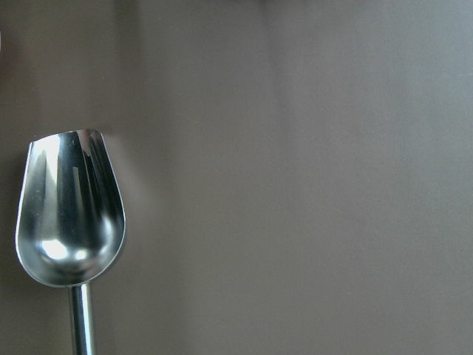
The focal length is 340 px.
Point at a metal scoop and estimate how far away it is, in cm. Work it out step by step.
Pixel: (71, 214)
Endpoints: (15, 233), (121, 246)
Span in pixels = √((121 − 15)² + (246 − 233)²) = 107 px
Actual span ≈ 9.3 cm
Distance from the camera = focal length × actual span ÷ span in pixels = 340 × 9.3 ÷ 107 = 29.6 cm
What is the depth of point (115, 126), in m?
0.342
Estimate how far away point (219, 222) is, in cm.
34.0
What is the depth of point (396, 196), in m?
0.343
